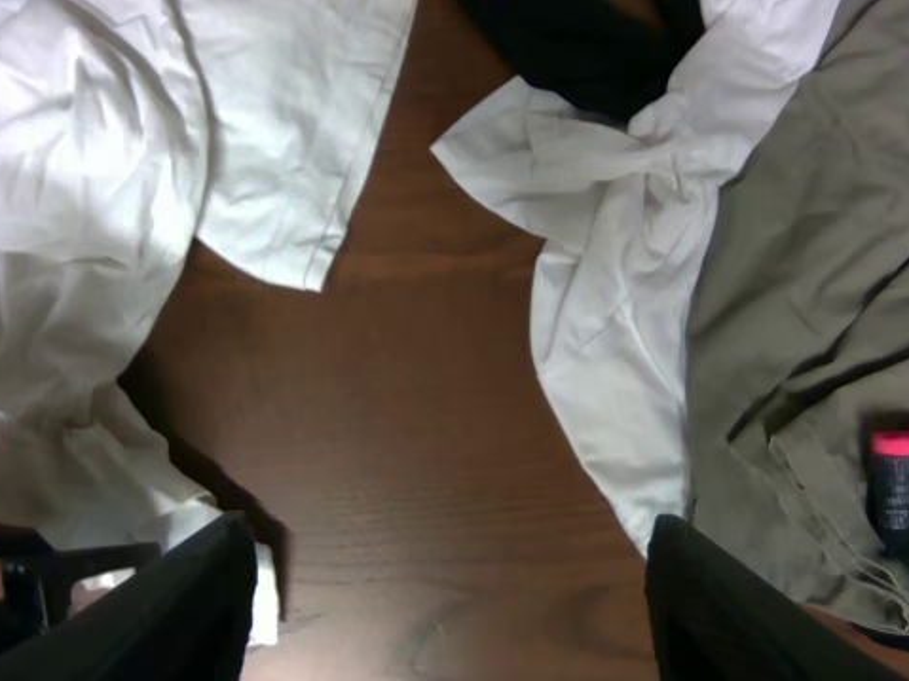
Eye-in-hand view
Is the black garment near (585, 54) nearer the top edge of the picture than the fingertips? Yes.
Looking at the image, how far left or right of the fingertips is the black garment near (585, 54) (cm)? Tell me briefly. 7.7 centimeters to the right, approximately.
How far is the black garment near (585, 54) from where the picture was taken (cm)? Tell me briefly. The camera is 36.3 centimeters from the black garment near (585, 54).
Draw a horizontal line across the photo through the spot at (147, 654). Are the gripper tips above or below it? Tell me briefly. The gripper tips appear above the spot at (147, 654) in the photo.
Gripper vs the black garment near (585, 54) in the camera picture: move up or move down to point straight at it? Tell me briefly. Camera frame says up.
